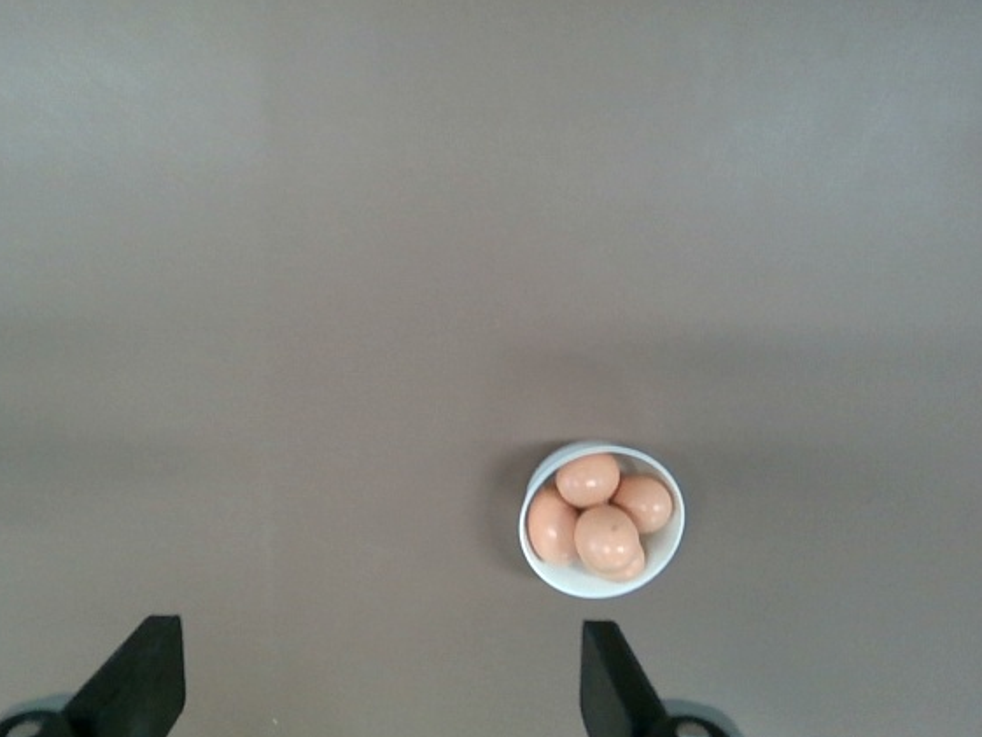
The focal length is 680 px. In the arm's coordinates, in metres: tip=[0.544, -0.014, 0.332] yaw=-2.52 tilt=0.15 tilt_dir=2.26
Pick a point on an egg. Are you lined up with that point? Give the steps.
Egg: at (587, 482)
Where the gripper would land: (407, 346)
Error right in the image ≈ 0.123 m
Error up in the image ≈ -0.087 m
Image right, in the arm's axes = (cos(yaw), sin(yaw)) = (cos(-2.52), sin(-2.52)) = (-0.813, -0.582)
Image up, in the arm's axes = (-sin(yaw), cos(yaw)) = (0.582, -0.813)
Move = error right × image right + error up × image up = 0.123 × (-0.813, -0.582) + (-0.087) × (0.582, -0.813) = (-0.151, -0.001) m
New position = tip + move = (0.544, -0.014) + (-0.151, -0.001) = (0.393, -0.015) m
Length of the move = √((-0.151)² + (-0.001)²) = 0.151 m
Lined up (within 0.02 m)? 0.151 ≥ 0.02, so no
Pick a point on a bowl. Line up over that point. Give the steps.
Bowl: at (575, 578)
Where the gripper would land: (407, 346)
Error right in the image ≈ 0.120 m
Error up in the image ≈ -0.166 m
Image right, in the arm's axes = (cos(yaw), sin(yaw)) = (cos(-2.52), sin(-2.52)) = (-0.813, -0.582)
Image up, in the arm's axes = (-sin(yaw), cos(yaw)) = (0.582, -0.813)
Move = error right × image right + error up × image up = 0.120 × (-0.813, -0.582) + (-0.166) × (0.582, -0.813) = (-0.194, 0.065) m
New position = tip + move = (0.544, -0.014) + (-0.194, 0.065) = (0.350, 0.051) m
Length of the move = √((-0.194)² + 0.065²) = 0.205 m
Already lined up (within 0.02 m)? 0.205 ≥ 0.02, so no
